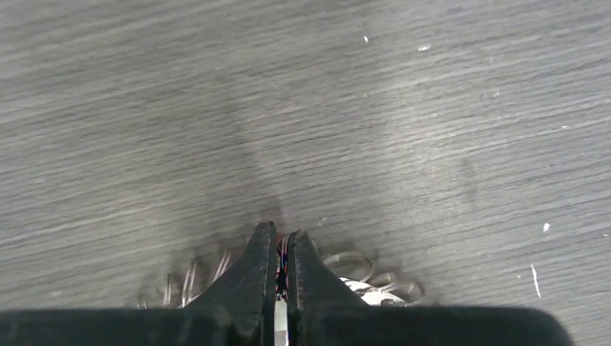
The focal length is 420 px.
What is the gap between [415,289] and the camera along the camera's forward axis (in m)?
0.180

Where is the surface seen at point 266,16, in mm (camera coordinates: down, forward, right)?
(-56, 151, -14)

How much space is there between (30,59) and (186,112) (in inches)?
2.31

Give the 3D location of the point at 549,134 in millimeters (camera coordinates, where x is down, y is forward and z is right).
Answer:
(-15, 167, 95)

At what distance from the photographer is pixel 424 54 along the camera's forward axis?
157mm

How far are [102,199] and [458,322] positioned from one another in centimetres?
16.0

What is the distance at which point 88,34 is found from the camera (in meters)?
0.150

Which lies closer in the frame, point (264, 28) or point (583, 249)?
point (264, 28)

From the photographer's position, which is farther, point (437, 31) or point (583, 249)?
point (583, 249)

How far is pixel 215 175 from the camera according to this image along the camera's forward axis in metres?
0.164

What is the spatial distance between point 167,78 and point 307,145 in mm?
58

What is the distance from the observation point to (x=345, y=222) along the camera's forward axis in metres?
0.171

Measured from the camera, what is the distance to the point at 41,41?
149 millimetres

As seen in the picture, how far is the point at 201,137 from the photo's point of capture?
0.526 feet

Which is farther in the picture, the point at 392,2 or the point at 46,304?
the point at 46,304

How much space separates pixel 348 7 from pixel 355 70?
0.072 feet

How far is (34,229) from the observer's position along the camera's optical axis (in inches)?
6.51

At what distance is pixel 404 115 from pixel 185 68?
0.084 m

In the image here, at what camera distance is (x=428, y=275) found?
179 millimetres

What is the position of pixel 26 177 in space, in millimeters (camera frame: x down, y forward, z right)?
(2, 160, -109)

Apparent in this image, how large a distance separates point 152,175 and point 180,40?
0.171 feet
